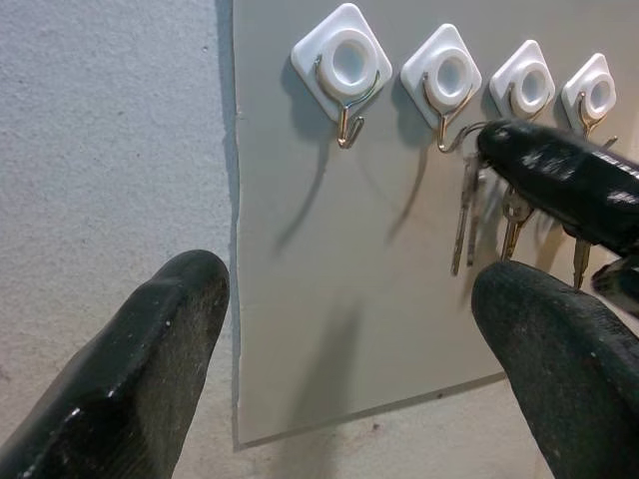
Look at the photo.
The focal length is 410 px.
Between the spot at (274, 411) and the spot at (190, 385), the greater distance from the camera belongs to the spot at (274, 411).
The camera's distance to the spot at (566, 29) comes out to 0.248 m.
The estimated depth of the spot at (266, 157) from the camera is 0.194 m.
